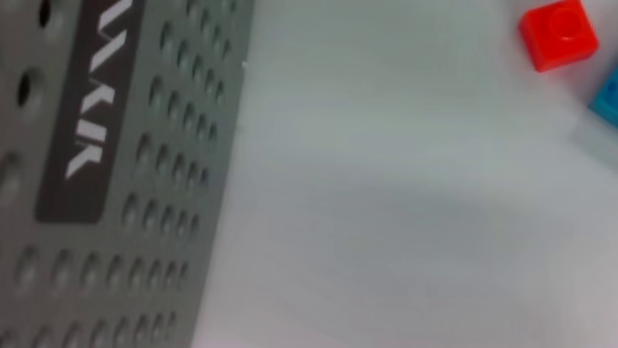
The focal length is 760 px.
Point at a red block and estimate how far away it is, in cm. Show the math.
Location: (557, 33)
Endpoints: (527, 46), (590, 21)
Apparent size = √((590 - 527)² + (46 - 21)²) = 68 px
True size ≈ 1.7 cm
Depth = focal length · true size / apparent size = 760 · 1.7 / 68 = 19.0 cm
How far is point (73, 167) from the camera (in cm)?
10.5
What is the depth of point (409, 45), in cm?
21.4
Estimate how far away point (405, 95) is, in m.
0.210
